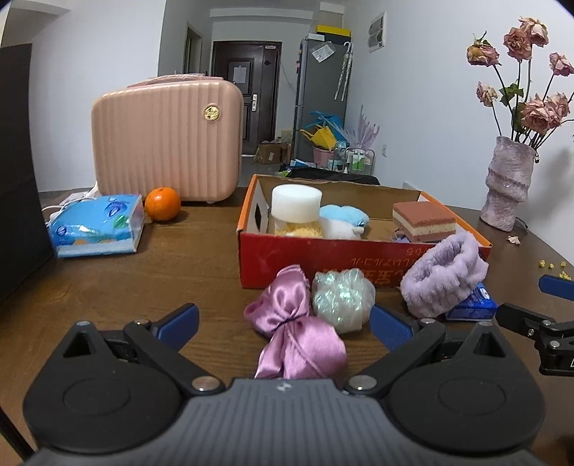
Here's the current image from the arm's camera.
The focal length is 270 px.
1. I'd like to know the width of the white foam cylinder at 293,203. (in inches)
2.2
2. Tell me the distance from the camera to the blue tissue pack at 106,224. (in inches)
11.8
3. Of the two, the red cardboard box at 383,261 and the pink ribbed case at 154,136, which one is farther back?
pink ribbed case
